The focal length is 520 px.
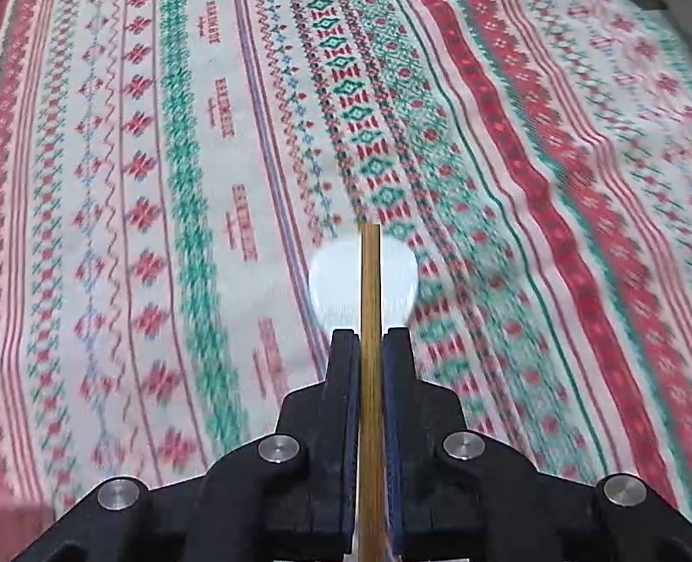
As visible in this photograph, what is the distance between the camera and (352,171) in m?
0.242

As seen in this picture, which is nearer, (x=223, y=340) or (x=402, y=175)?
(x=223, y=340)

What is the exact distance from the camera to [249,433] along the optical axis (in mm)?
199

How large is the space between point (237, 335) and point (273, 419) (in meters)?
0.038

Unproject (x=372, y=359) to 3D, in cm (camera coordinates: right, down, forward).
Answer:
(0.6, 1.9, 12.2)

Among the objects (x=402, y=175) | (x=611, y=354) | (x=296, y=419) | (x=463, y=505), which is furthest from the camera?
(x=402, y=175)

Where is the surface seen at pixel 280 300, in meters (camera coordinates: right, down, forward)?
(-0.028, 0.008, 0.217)

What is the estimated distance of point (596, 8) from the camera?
0.901ft

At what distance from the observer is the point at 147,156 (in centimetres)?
24.8

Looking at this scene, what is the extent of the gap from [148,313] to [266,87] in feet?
0.436

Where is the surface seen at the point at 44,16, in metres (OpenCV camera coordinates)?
(-0.223, -0.182, 0.293)

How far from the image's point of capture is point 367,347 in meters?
0.125

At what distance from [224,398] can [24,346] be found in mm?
103

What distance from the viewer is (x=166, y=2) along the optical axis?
0.952ft

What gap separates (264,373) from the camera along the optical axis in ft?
0.679

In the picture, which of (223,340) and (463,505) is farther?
(223,340)

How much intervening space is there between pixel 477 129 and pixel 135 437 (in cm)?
21.6

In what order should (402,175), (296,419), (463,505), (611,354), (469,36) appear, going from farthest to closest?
(469,36), (402,175), (611,354), (296,419), (463,505)

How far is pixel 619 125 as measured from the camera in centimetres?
24.3

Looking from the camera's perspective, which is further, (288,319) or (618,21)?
(618,21)

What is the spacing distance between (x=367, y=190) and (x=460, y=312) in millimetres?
71

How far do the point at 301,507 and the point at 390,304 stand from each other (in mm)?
142

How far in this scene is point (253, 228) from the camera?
0.764 ft
